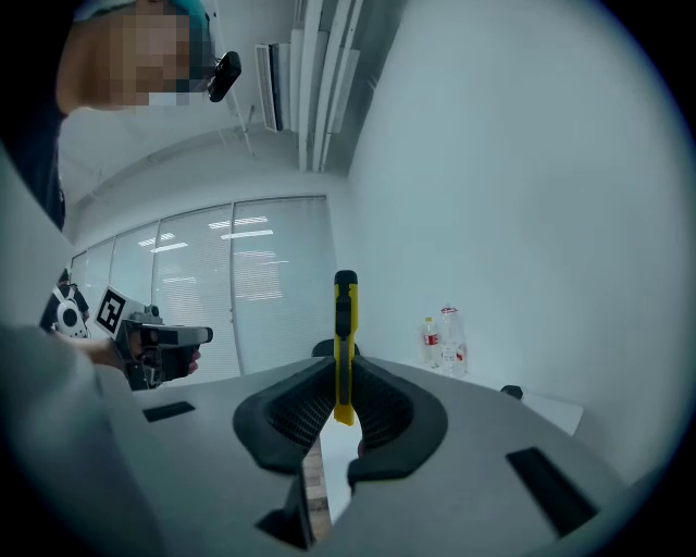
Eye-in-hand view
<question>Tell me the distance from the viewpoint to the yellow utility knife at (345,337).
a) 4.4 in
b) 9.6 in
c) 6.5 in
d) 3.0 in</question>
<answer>a)</answer>
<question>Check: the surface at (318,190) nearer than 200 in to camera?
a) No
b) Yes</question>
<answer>b)</answer>
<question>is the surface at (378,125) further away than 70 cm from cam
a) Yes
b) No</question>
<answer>a)</answer>
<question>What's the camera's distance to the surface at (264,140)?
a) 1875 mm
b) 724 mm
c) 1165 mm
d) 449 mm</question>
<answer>a)</answer>
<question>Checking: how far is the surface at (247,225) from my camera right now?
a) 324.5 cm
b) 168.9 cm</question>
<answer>b)</answer>
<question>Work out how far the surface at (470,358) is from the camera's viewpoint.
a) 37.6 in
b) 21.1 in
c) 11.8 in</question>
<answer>b)</answer>
